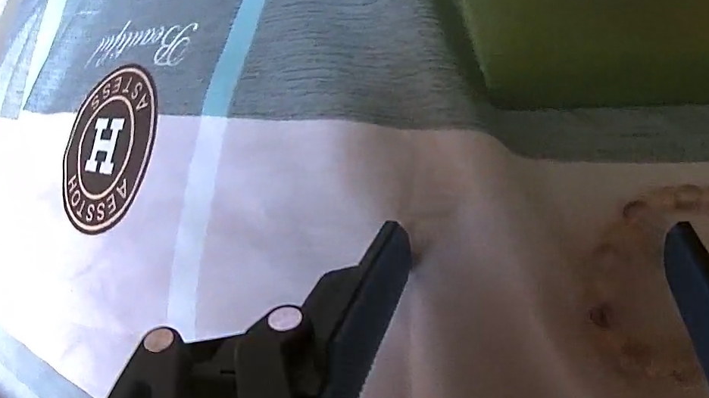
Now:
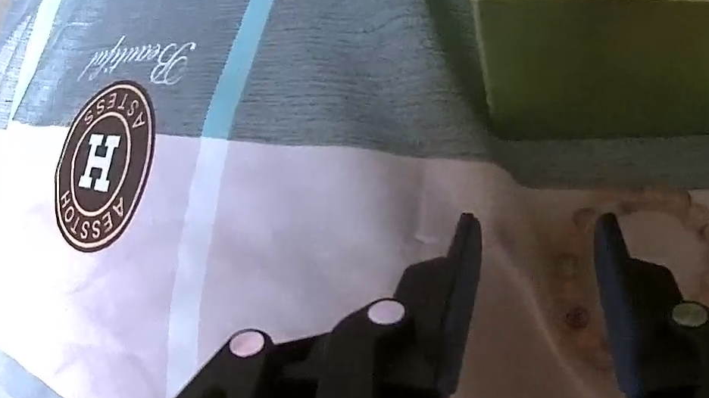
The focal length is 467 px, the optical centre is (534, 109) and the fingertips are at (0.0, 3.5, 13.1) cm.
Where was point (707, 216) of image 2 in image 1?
out of view
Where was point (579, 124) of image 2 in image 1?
[580, 92]
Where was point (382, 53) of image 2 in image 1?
[379, 24]
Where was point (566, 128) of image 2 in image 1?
[566, 96]
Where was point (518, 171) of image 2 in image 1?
[515, 142]
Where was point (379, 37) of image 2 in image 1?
[375, 9]
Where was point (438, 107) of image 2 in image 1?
[431, 75]
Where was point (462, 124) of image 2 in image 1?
[456, 92]
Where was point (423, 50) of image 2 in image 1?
[418, 19]
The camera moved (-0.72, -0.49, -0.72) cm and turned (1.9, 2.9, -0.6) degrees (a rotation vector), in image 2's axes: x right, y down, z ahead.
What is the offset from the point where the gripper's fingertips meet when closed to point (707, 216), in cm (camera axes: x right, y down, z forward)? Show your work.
Same point in image 1: out of view, so can't triangulate
Estimated depth ≈ 13.6 cm
Right of the camera ≈ 5.4 cm
Down from the camera ≈ 3.4 cm
Offset = (right, down, depth) − fingertips = (5.4, 3.4, 13.6) − (0.0, 3.5, 13.1) = (5.4, -0.1, 0.5) cm
Would the fingertips close on that exact spot? no
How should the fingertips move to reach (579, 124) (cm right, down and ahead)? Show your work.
Same point in image 1: (580, 92)
Lens distortion: small
With the camera's turn undone = (580, 92) rotated by (-1.9, -2.9, 0.6) degrees = (556, 108)
Shift in x = 556 − 579 = -23 px
Pixels from centre = 556 − 534 = 22 px
Depth = (focal length × move right − pixels from centre × move ahead) / shift = (467 × (-0.72) − 22 × (-0.72)) / (-23) = (-336.24 − (-15.84)) / (-23) = -320.4 / (-23) = 13.9 cm
Right of the camera = (x − centre x) × depth / focal length = (579 − 534) × 13.9 / 467 = 1.3 cm
Down from the camera = (y − centre y) × depth / focal length = (124 − 109) × 13.9 / 467 = 0.4 cm
Offset = (right, down, depth) − fingertips = (1.3, 0.4, 13.9) − (0.0, 3.5, 13.1) = (1.3, -3.1, 0.8) cm
Would the fingertips close on that exact spot? no
